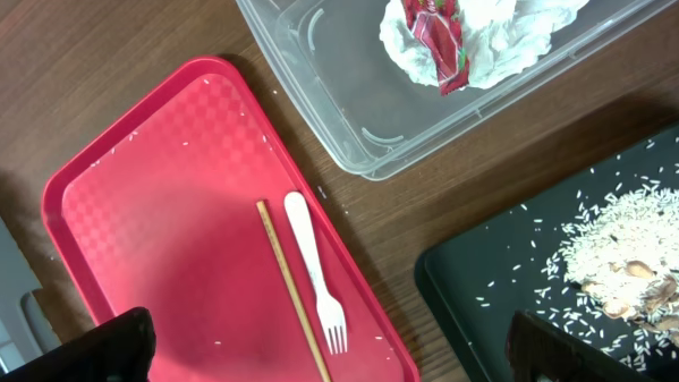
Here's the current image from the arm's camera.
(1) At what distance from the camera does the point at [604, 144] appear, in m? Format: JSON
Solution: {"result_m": 0.312}
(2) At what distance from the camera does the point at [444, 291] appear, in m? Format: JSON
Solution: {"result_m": 0.341}
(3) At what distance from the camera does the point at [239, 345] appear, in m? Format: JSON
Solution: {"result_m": 0.385}
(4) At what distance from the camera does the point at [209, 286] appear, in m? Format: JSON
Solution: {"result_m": 0.391}
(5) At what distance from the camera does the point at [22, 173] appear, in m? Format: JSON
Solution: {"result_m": 0.445}
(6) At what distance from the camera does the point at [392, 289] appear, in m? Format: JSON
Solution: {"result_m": 0.352}
